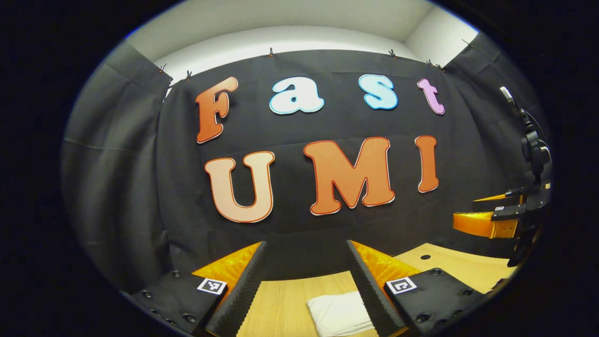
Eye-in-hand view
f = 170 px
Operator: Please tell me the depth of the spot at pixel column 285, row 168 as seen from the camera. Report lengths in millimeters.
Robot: 404
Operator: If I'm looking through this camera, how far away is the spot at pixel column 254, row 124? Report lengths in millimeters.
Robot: 401
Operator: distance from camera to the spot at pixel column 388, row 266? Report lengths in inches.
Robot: 3.4
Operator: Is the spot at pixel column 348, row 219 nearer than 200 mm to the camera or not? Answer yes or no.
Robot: no
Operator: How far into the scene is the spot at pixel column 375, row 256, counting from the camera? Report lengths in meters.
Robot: 0.106
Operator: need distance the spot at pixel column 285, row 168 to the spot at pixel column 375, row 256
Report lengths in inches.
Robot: 12.8
